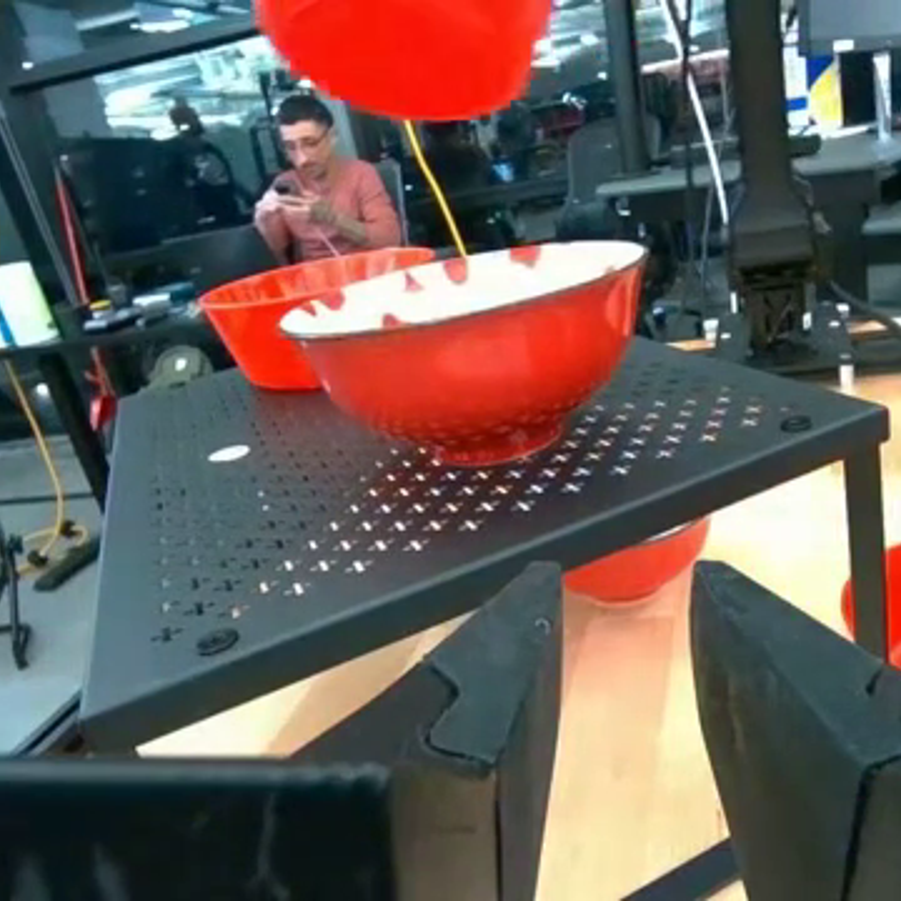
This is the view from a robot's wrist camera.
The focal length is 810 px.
The gripper must shift which way to line up with the black perforated rack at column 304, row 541, left or right?
Left.

If the end effector travels 6.4 centimeters straight along where it's pointed, does it stop short of the black perforated rack? Return a boolean.
True

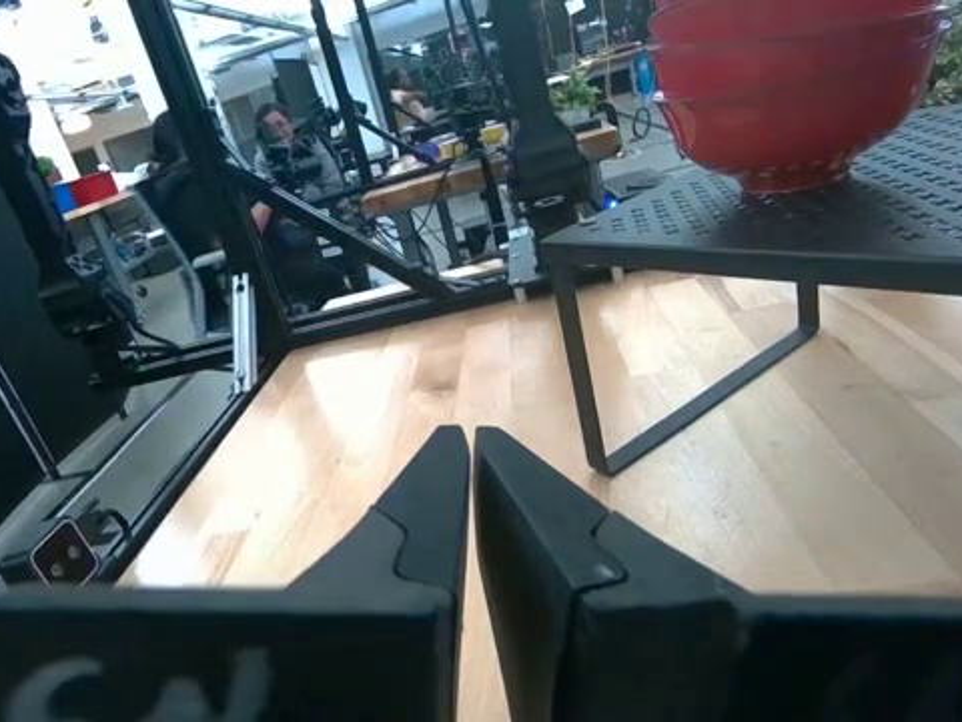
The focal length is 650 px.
The gripper must shift which way to line up with the red bowl at column 730, row 69, left or right?
Right.

If the end effector travels 10 centimeters straight along where it's pointed, does it stop short of the red bowl at column 730, row 69? Return a boolean.
True

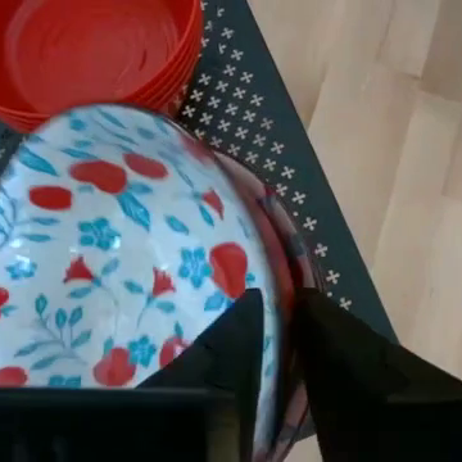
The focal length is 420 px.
The gripper must shift which way to line up with the plain red mini bowl at column 42, row 57, left or right?
Left.

If the end effector travels 20 centimeters straight along where it's pointed, does it stop short of the plain red mini bowl at column 42, row 57? Return a boolean.
False

